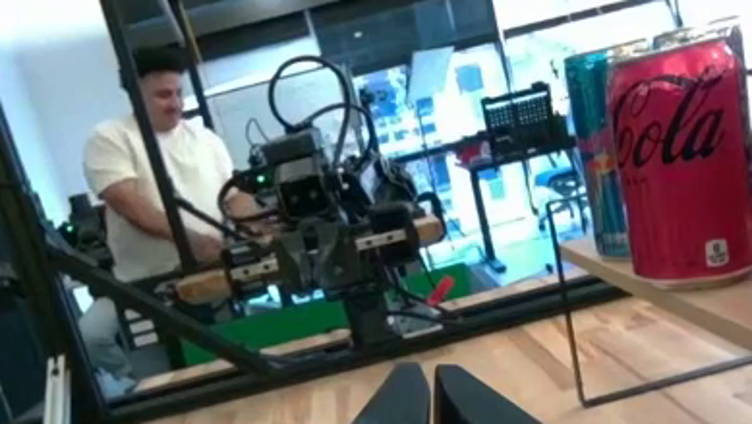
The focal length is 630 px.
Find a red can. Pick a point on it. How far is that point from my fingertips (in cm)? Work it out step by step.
Where the fingertips would meet: at (444, 400), depth ≈ 10.9 cm
Red can: at (675, 88), depth ≈ 30.1 cm
Forward = object depth - fingertip depth = 30.1 - 10.9 = 19.2 cm
Right of the fingertips ≈ 12.9 cm
Down from the fingertips ≈ -11.6 cm
Total distance = sqrt(forward^2 + right^2 + down^2) = sqrt(19.2^2 + 12.9^2 + (-11.6)^2) = 25.9 cm
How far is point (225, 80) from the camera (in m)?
4.321
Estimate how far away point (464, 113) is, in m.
4.510
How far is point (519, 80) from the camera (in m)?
4.501
